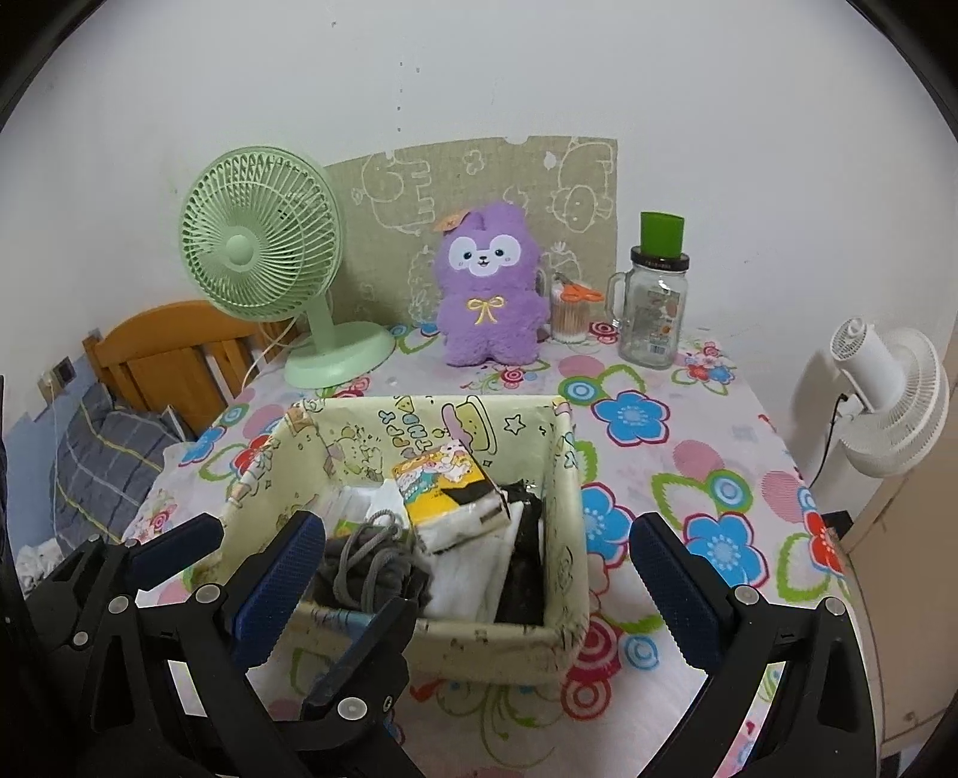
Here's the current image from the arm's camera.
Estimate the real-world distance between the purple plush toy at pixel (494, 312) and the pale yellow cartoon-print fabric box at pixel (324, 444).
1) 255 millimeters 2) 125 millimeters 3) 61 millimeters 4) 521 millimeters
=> 1)
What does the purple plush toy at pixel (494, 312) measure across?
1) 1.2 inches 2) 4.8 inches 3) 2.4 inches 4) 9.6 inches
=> 2)
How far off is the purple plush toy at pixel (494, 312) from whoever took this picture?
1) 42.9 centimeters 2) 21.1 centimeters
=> 1)
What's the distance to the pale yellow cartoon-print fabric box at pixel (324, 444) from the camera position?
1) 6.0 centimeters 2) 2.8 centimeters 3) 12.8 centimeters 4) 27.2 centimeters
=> 4)
